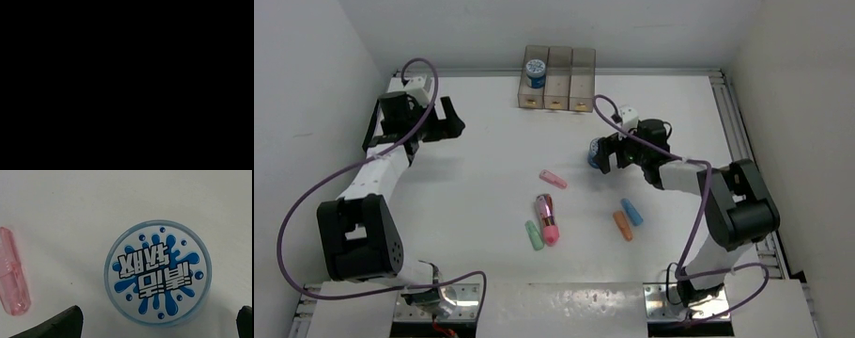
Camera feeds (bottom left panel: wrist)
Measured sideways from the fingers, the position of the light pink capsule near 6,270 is 0.138 m left.
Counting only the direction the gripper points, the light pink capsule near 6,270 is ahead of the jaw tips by 0.074 m.
